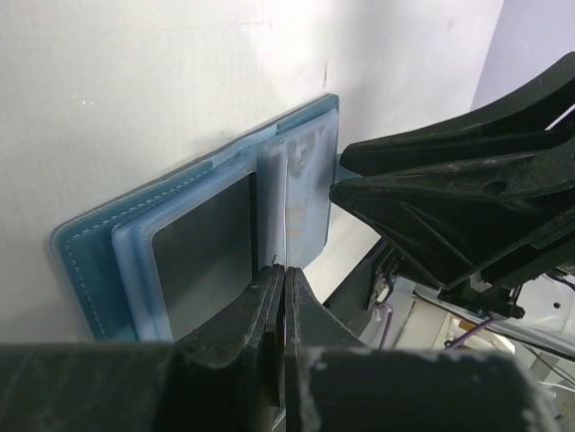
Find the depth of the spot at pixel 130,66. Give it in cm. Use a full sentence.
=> The spot at pixel 130,66 has a depth from the camera of 10.9 centimetres.
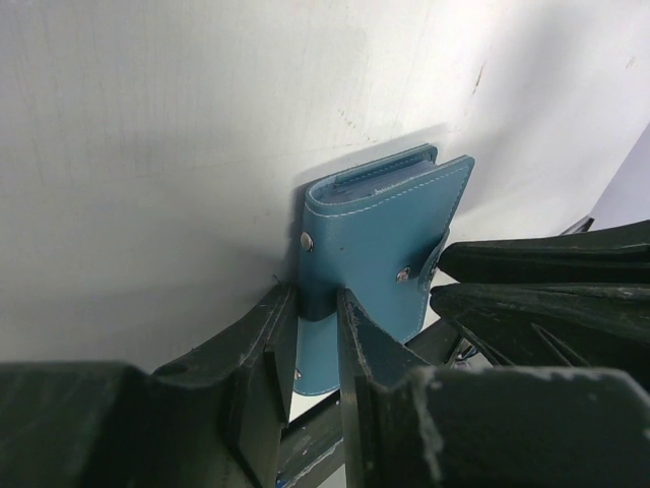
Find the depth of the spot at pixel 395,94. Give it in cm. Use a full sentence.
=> The spot at pixel 395,94 has a depth from the camera of 13.2 centimetres.
